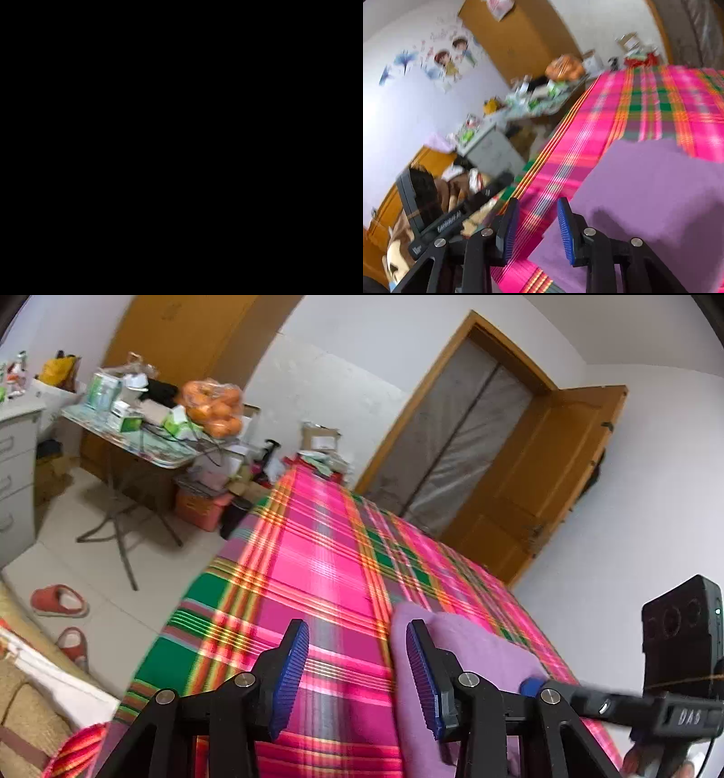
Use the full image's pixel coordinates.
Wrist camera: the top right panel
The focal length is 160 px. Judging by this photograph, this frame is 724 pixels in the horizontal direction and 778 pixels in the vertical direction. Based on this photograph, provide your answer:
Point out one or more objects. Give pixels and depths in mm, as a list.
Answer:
- brown wardrobe [525,31]: 1162 mm

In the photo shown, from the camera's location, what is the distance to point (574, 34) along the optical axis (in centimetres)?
146.1

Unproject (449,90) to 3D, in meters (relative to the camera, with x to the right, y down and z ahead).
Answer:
(-1.024, -0.641, 1.456)

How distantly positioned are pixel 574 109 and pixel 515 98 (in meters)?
0.798

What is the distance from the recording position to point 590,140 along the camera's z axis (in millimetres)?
322

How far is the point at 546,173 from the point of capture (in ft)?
1.020

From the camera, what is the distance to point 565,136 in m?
0.378

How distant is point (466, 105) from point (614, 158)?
1.758m

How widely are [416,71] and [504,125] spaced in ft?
4.051

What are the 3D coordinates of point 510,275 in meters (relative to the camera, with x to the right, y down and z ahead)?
(-0.047, 0.188, 0.171)

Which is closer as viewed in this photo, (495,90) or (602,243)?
(602,243)

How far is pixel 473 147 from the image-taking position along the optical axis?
4.062 ft

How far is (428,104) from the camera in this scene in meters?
1.310

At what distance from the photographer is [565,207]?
4.16 inches

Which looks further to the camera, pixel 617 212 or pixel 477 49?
pixel 477 49

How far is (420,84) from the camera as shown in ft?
3.988

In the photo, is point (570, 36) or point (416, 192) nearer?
point (416, 192)

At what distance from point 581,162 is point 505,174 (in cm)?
14.5
